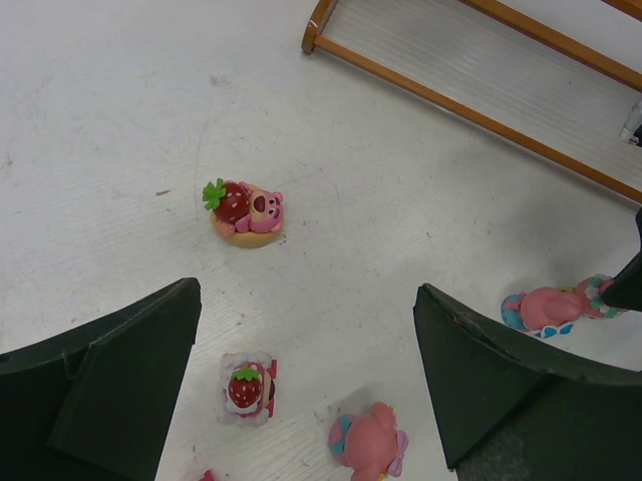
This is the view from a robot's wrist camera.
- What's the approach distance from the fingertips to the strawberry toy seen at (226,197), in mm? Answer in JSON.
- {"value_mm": 135}
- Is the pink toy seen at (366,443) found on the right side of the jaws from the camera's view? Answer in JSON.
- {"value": true}
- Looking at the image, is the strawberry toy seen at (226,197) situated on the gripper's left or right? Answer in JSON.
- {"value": "left"}
